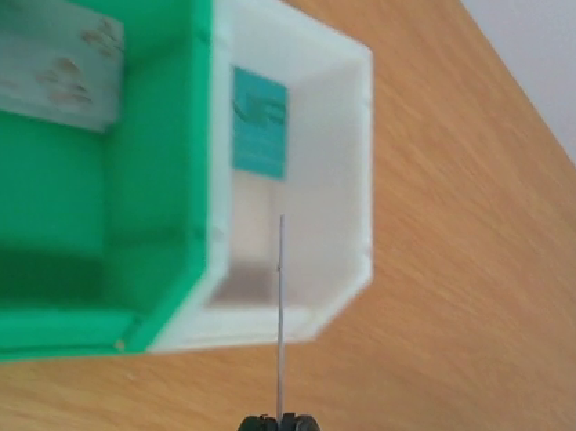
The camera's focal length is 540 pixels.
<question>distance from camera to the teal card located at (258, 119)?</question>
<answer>34.9 cm</answer>
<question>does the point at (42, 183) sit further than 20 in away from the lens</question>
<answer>no</answer>
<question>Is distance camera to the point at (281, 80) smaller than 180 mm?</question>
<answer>no</answer>
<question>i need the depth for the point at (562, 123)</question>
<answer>75.7 cm</answer>
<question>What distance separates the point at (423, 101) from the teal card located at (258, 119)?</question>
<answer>23.9 cm</answer>
